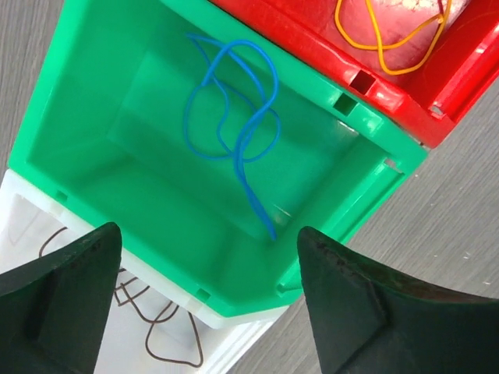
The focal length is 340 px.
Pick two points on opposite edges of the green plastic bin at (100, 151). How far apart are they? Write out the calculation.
Physical size: about 17.1 cm
Edge pixels: (52, 41), (335, 239)
Size in pixels = sqrt((335 - 52)^2 + (239 - 41)^2) = 345 px
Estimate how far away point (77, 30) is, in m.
0.15
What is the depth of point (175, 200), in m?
0.23
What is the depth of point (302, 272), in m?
0.14
